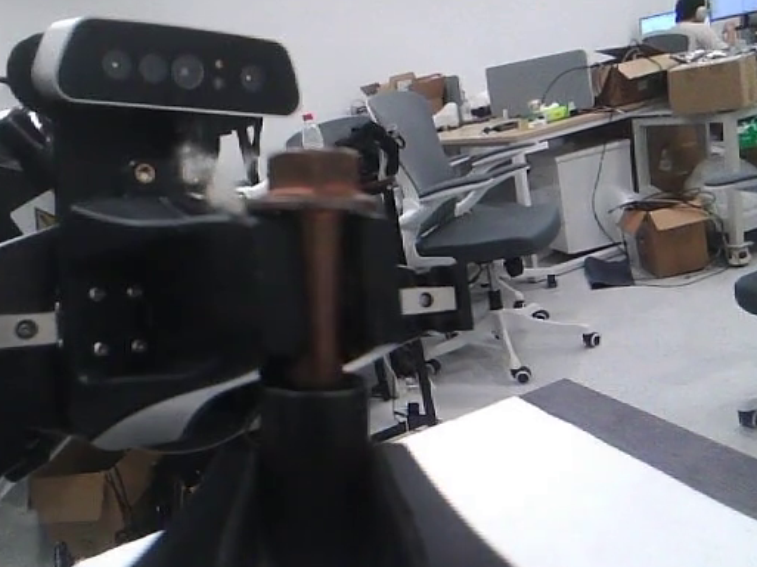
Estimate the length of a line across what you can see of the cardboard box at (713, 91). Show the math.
Real size ~ 20.7 cm
Edge pixels: (710, 60), (716, 112)
Size in the image = sqrt((716 - 710)**2 + (112 - 60)**2) = 52 px
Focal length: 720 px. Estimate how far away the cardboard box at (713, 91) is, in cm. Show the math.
Distance from the camera = focal length * real size / size in the image = 720 * 20.7 / 52 = 286.6 cm
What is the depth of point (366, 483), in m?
0.11
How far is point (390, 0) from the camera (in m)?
4.36
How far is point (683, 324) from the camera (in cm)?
268.8
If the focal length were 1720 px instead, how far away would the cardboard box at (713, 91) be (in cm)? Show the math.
Distance from the camera = focal length * real size / size in the image = 1720 * 20.7 / 52 = 684.7 cm
